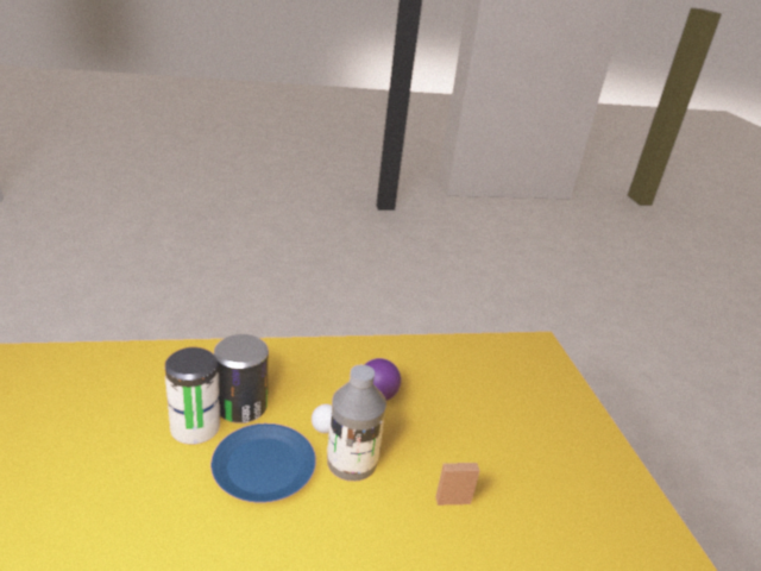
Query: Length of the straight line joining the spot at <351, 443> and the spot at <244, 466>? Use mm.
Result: roughly 152 millimetres
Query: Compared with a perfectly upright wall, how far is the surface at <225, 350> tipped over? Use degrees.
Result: roughly 89°
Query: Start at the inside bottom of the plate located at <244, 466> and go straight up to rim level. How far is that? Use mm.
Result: roughly 9 millimetres
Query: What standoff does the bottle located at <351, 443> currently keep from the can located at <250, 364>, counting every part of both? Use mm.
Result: roughly 116 millimetres
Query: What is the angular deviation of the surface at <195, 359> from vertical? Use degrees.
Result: roughly 90°
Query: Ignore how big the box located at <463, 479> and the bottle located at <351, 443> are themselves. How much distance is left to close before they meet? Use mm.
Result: roughly 88 millimetres
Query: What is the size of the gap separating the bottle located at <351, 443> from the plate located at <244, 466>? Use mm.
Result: roughly 16 millimetres
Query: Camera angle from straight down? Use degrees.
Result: roughly 59°
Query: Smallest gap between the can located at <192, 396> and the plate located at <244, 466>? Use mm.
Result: roughly 18 millimetres
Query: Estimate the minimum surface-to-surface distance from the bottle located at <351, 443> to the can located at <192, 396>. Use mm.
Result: roughly 157 millimetres
